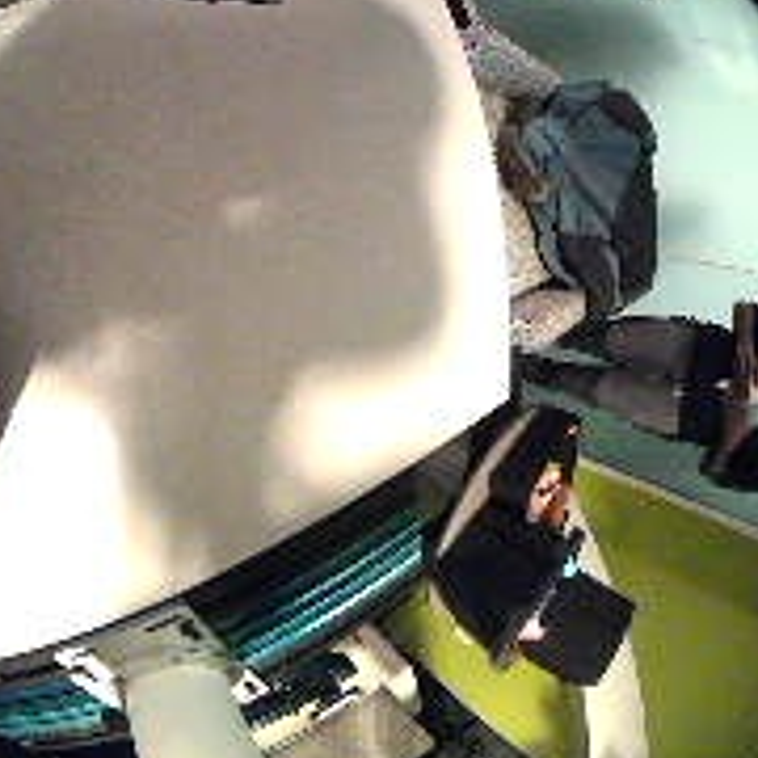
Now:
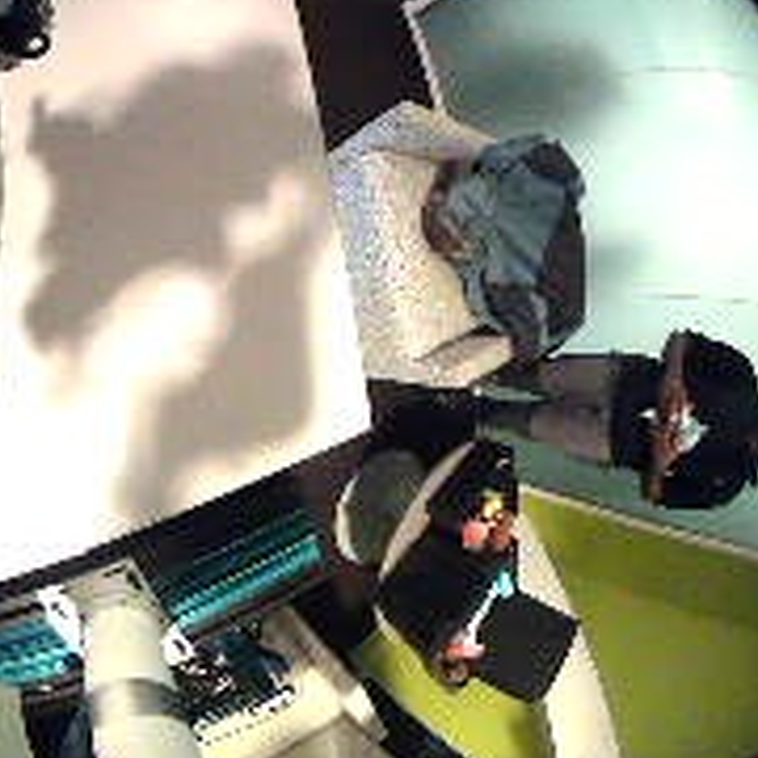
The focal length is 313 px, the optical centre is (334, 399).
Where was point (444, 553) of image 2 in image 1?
[507, 530]
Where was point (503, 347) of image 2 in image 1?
[579, 303]
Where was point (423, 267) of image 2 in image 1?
[503, 206]
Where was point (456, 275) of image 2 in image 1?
[530, 221]
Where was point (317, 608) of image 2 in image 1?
hidden
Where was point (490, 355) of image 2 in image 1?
[569, 311]
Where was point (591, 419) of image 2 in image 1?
[661, 387]
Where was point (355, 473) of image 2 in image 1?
hidden
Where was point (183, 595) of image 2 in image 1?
[256, 632]
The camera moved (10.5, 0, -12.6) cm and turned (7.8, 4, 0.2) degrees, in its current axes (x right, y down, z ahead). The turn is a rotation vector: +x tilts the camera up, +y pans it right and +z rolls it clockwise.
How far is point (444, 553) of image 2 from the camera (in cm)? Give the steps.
Match in image 1: (507, 530)
Lens distortion: too large to triangulate
Depth by eye: about 88.6 cm
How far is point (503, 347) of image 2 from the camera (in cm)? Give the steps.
Match in image 1: (579, 303)
Lens distortion: too large to triangulate
Depth by eye: about 95.6 cm
